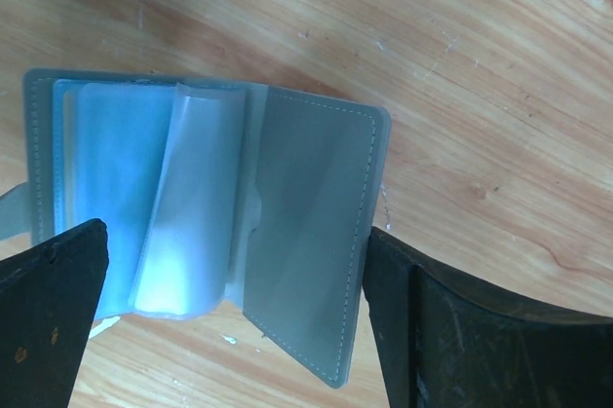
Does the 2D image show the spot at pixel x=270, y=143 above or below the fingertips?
above
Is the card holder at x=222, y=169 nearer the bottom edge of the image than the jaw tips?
no
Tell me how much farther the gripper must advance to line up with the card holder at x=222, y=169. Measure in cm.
2.2
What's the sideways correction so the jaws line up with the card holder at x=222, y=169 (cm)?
0.4 to the left
